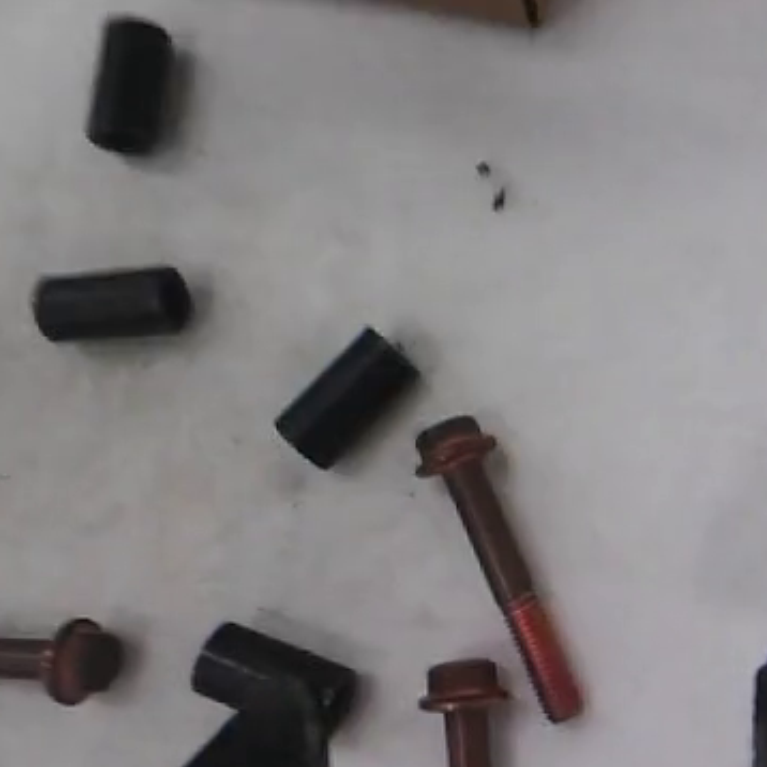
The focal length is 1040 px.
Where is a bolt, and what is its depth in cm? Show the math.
Location: (495, 566)
Edges: (439, 425), (582, 694)
Apparent size = √((582 − 439)² + (694 − 425)²) = 305 px
Real size ≈ 7.0 cm
Depth = focal length × real size ÷ apparent size = 1040 × 7.0 ÷ 305 = 23.9 cm
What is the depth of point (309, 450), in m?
0.245
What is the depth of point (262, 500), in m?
0.259
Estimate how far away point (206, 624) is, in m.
0.255
